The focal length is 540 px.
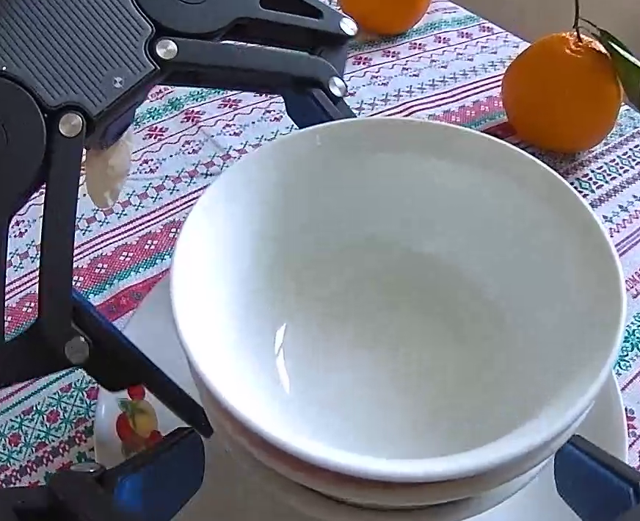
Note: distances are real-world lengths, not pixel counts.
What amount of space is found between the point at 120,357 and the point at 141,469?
0.050m

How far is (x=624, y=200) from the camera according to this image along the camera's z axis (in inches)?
11.96

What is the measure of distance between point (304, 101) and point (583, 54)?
0.201 metres

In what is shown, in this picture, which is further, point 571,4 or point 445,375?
point 571,4

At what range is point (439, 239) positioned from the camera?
0.151 m

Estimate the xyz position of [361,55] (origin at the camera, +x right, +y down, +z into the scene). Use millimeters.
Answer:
(30, -162, 411)

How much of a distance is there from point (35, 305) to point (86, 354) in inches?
5.37

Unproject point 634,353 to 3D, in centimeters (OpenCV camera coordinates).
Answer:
(15.0, 4.2, 22.9)

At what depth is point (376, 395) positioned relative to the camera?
13.2 cm

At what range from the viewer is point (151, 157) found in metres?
0.325

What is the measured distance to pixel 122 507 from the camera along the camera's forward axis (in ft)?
0.249

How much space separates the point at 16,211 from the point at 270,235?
2.79 inches

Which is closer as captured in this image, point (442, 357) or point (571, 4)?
point (442, 357)

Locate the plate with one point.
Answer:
[610, 417]

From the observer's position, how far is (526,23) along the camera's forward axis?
1034 mm

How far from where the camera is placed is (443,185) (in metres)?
0.147

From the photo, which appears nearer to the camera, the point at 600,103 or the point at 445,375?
the point at 445,375

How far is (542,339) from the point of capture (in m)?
0.119
